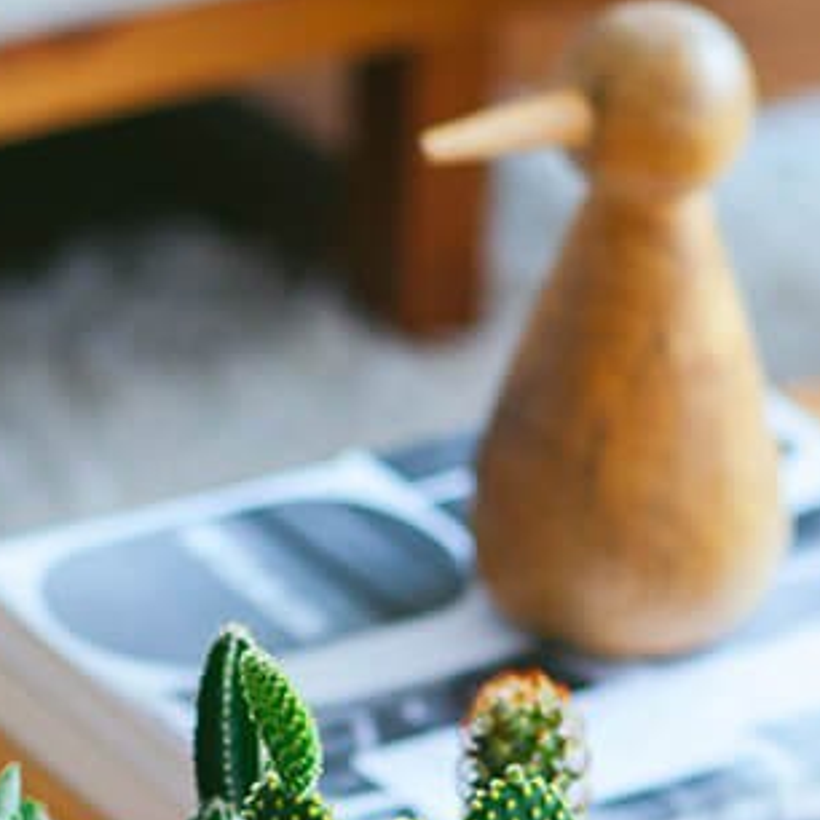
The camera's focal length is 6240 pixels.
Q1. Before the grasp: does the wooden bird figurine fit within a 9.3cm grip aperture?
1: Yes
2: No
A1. 1

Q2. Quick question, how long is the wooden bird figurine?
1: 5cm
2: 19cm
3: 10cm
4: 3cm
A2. 2

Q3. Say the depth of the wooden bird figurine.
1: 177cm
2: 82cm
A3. 1

